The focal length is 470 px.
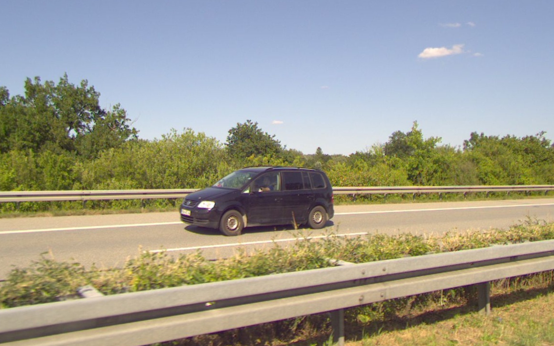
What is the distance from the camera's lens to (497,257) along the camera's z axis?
4.72 metres

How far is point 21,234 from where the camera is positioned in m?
10.2

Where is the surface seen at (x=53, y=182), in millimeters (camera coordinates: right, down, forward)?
(-8675, 355, 17740)

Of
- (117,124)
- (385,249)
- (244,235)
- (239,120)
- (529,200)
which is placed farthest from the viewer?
(239,120)

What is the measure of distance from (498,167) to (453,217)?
2105 centimetres

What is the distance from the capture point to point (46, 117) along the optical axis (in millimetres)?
43994

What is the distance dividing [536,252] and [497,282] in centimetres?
114

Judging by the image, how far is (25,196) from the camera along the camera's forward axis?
14.1 m

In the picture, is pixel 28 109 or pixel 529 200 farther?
pixel 28 109

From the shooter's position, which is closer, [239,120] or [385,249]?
[385,249]

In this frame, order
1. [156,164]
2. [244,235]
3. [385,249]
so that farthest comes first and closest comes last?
[156,164] → [244,235] → [385,249]

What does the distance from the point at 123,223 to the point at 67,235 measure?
231 cm

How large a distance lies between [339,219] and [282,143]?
3241 cm

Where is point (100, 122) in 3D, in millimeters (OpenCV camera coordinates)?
(-18078, -4988, 47035)

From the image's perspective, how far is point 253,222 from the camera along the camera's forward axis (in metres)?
13.0

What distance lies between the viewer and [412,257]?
3912 mm

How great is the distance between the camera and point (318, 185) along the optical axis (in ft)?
41.9

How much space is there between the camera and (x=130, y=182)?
63.3ft

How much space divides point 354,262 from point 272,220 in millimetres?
10172

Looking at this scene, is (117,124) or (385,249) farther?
(117,124)

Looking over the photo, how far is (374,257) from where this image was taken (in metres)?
4.22

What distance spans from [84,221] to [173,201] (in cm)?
787

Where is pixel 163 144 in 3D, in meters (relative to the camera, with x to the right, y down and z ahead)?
(-5.45, -1.33, 22.16)
